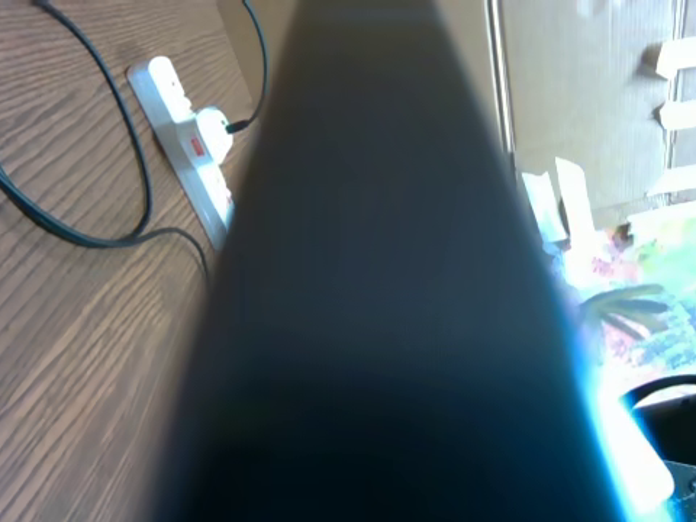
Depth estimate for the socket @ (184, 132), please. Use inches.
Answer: 18.1 inches.
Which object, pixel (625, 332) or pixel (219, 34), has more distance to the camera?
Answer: Pixel (625, 332).
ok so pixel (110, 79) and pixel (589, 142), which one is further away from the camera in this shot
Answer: Pixel (589, 142).
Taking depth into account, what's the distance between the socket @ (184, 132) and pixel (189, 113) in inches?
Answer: 1.6 inches.
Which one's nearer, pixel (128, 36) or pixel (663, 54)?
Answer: Pixel (128, 36).
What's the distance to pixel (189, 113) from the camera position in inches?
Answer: 19.3 inches.
